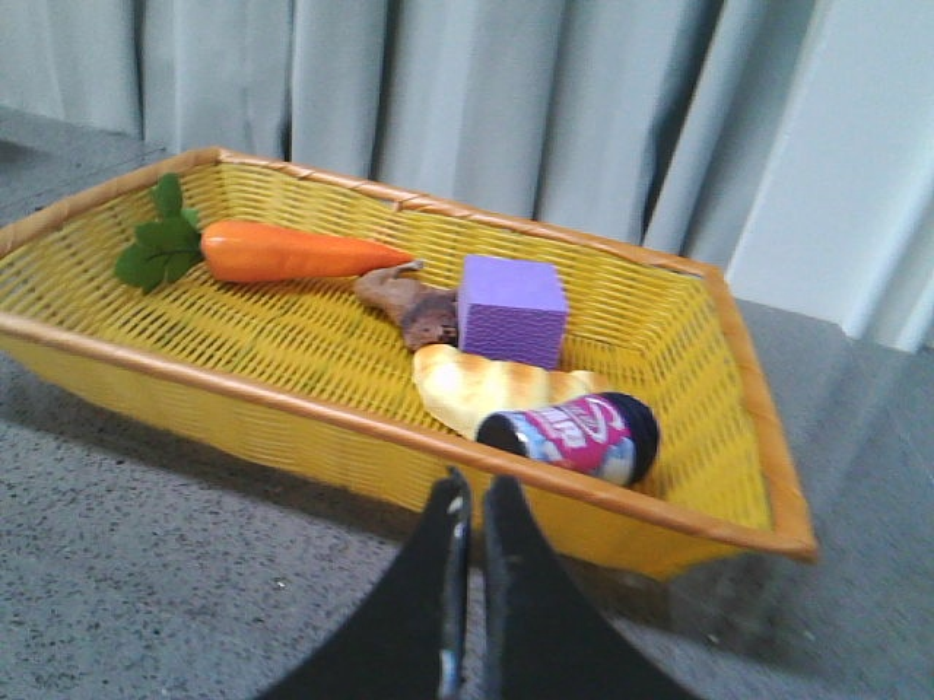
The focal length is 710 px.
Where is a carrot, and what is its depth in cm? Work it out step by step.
Location: (244, 251)
Endpoints: (202, 251), (403, 251)
Apparent size = 403 - 202 = 201 px
Actual size ≈ 13.3 cm
Depth = focal length * actual size / apparent size = 710 * 13.3 / 201 = 47.0 cm
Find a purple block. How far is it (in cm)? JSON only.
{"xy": [511, 299], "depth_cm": 41.5}
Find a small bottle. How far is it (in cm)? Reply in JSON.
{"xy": [601, 436], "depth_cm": 33.0}
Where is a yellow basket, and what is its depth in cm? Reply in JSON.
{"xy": [225, 382], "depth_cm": 28.0}
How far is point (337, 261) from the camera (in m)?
0.485
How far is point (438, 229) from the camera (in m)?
0.521
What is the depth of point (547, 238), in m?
0.511
